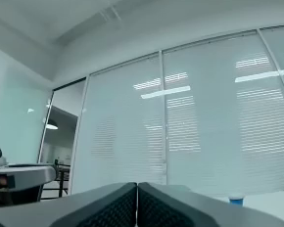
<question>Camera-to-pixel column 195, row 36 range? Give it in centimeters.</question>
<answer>About 148 cm.</answer>
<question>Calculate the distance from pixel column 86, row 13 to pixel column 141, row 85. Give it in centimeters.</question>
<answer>174 cm</answer>
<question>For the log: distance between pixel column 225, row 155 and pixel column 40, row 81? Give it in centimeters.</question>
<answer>Just about 287 cm.</answer>
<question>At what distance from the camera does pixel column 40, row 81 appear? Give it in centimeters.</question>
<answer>That's 226 cm.</answer>
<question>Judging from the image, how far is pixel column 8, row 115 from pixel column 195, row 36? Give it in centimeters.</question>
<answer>My estimate is 277 cm.</answer>
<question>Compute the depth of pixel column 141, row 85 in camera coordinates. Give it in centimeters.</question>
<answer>The camera is 158 cm from pixel column 141, row 85.</answer>
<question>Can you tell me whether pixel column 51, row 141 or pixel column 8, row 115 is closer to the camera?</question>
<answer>Should be pixel column 8, row 115.</answer>
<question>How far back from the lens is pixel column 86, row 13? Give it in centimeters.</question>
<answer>Its depth is about 210 cm.</answer>
